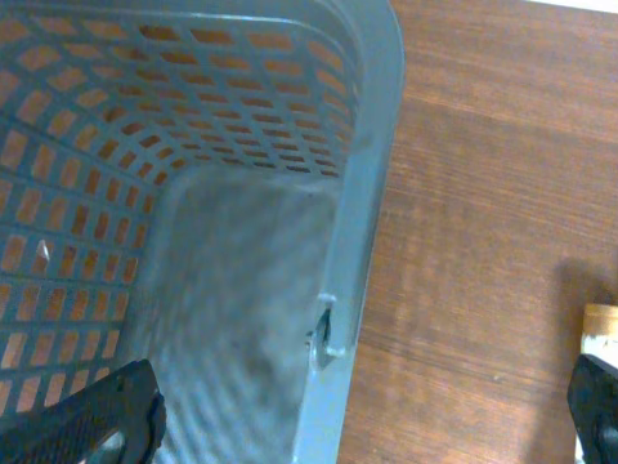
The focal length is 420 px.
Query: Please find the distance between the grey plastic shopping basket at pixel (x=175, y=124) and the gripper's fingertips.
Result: Around 332 mm
